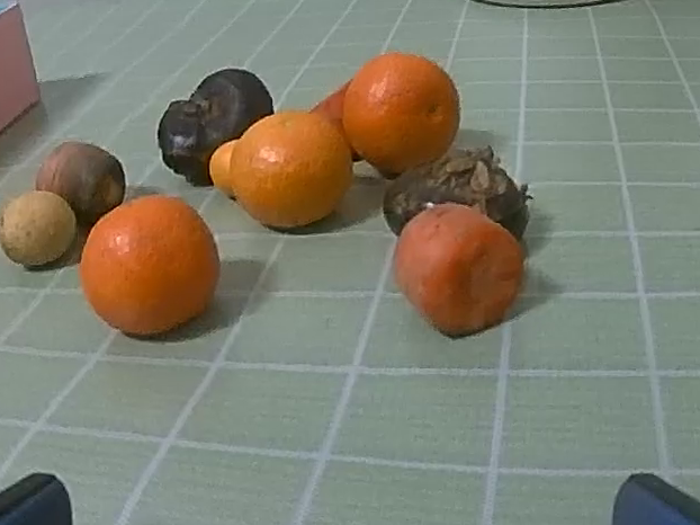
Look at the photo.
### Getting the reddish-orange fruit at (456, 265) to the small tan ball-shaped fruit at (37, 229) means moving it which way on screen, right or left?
left

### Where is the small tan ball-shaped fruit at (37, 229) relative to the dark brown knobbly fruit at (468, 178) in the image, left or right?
left

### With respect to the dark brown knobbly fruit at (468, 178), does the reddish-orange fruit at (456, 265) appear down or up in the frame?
down

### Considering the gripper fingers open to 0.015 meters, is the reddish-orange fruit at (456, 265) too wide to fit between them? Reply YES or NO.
YES.

